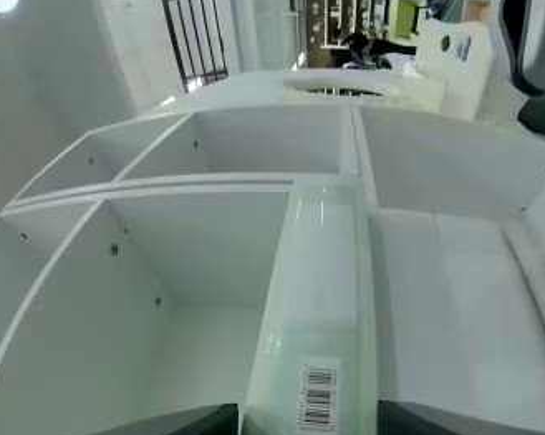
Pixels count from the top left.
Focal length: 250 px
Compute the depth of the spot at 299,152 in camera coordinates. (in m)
About 0.523 m
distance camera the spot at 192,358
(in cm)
About 34.7 cm
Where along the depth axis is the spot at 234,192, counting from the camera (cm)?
About 26.4 cm
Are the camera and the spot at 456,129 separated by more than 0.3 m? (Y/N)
Y
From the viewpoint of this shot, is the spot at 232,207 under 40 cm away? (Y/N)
Y
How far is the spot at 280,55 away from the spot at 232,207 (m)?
About 5.245 m
